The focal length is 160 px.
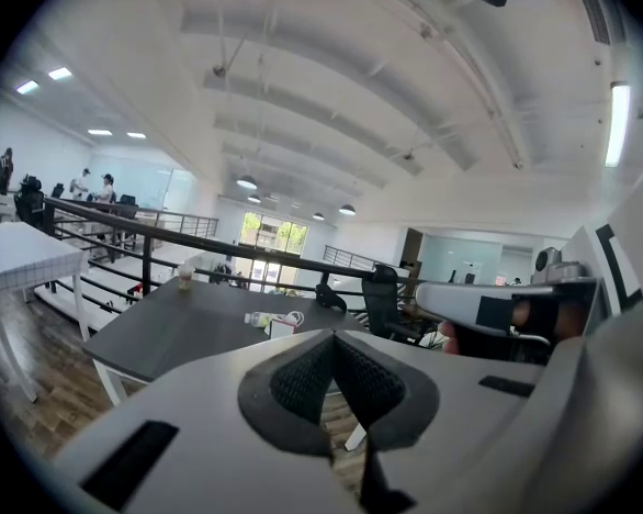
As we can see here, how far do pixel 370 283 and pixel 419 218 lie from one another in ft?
11.67

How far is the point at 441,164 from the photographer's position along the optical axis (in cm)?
308.3

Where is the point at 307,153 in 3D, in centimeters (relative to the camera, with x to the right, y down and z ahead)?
(-41.4, -292.4, 420.5)

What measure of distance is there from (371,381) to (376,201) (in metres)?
5.97

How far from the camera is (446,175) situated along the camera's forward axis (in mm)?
3238

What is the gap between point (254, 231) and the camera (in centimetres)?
622.9

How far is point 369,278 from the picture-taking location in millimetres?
1385

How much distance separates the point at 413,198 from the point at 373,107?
2.76 m

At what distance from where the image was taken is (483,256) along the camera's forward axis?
3515 millimetres

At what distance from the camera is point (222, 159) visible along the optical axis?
189.46 inches

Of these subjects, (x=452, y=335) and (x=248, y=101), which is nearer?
(x=452, y=335)

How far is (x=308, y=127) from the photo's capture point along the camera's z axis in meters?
3.31

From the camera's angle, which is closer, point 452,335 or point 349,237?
point 452,335

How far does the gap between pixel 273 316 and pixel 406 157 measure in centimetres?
293.9

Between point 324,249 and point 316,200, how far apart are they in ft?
6.90

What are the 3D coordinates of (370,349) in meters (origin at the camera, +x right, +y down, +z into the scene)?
(0.027, 0.053, 0.085)

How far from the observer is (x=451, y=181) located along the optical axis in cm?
319.9

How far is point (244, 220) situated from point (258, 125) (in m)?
3.57

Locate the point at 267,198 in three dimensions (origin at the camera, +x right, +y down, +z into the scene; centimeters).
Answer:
(-216.9, -230.9, 622.1)

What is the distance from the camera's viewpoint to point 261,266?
7314mm

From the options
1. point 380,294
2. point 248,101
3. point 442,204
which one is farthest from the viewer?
point 442,204

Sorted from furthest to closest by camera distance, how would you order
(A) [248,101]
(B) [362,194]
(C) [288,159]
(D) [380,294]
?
(B) [362,194] → (C) [288,159] → (A) [248,101] → (D) [380,294]

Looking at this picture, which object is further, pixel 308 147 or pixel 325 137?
pixel 308 147
